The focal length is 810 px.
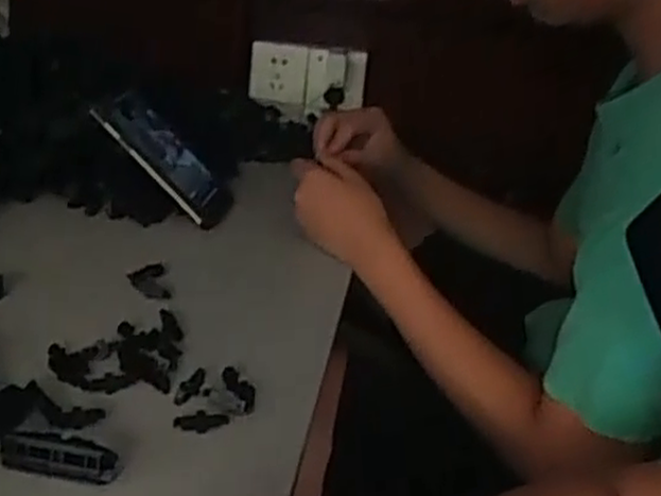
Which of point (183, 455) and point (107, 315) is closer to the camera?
point (183, 455)

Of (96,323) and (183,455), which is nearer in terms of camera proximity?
(183,455)

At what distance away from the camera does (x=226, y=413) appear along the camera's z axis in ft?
1.78

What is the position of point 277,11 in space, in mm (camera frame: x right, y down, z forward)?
(-78, -350, 1192)

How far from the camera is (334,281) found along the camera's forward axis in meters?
0.70

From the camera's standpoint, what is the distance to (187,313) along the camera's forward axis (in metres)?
0.64

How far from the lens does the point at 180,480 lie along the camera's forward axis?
0.49 meters

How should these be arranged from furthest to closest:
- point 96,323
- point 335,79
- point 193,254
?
point 335,79 → point 193,254 → point 96,323

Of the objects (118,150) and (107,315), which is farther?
(118,150)

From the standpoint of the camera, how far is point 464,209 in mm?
931

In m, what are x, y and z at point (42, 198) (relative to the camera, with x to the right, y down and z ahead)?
(-0.283, -0.049, 0.775)

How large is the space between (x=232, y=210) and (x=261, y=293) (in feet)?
0.55

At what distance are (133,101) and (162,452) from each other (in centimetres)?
40.6

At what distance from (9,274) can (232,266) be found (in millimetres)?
190

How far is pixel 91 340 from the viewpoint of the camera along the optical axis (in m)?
0.59

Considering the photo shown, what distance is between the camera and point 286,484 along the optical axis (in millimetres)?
503

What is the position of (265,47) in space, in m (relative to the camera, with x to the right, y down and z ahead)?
(-0.091, -0.280, 1.127)

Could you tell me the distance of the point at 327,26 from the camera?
1.24 metres

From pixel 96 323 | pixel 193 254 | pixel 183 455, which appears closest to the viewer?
pixel 183 455

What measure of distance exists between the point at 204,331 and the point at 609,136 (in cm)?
32.2

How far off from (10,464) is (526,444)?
368mm

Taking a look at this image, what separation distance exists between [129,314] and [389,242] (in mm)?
218

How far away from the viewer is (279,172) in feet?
2.94
